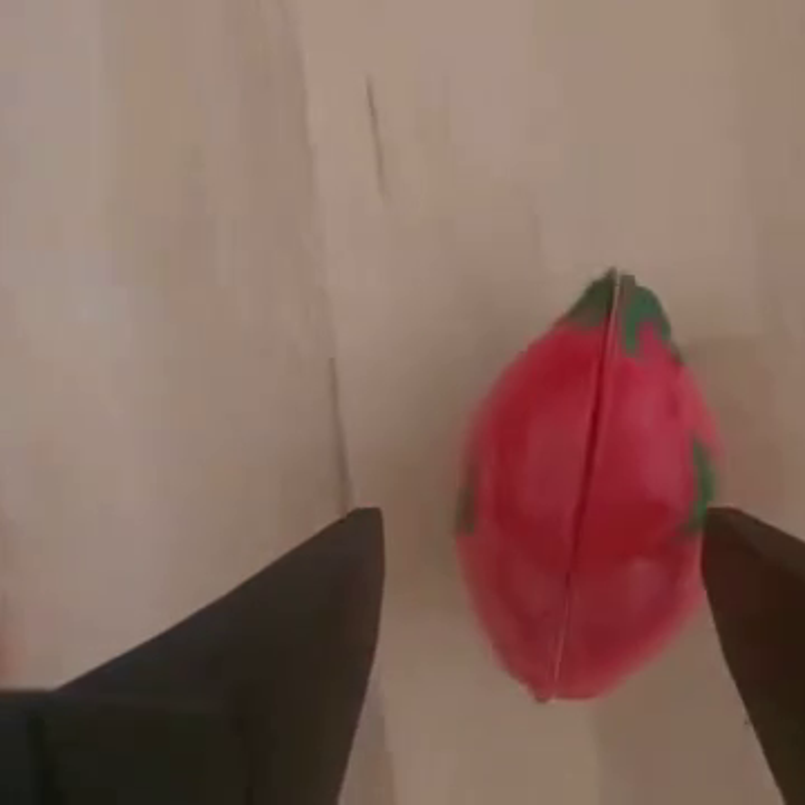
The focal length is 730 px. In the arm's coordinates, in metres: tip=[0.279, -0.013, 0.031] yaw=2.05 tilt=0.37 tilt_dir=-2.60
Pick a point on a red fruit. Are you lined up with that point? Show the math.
Red fruit: at (586, 515)
Where the gripper would land: (556, 522)
Gap right in the image ≈ 0.005 m
Gap up in the image ≈ 0.001 m
Image right, in the arm's axes = (cos(yaw), sin(yaw)) = (cos(2.05), sin(2.05)) = (-0.461, 0.887)
Image up, in the arm's axes = (-sin(yaw), cos(yaw)) = (-0.887, -0.461)
Move = gap right × image right + gap up × image up = 0.005 × (-0.461, 0.887) + 0.001 × (-0.887, -0.461) = (-0.003, 0.004) m
New position = tip + move = (0.279, -0.013) + (-0.003, 0.004) = (0.276, -0.009) m
Length of the move = √((-0.003)² + 0.004²) = 0.005 m
Lined up (within 0.02 m)? 0.005 < 0.02, so yes
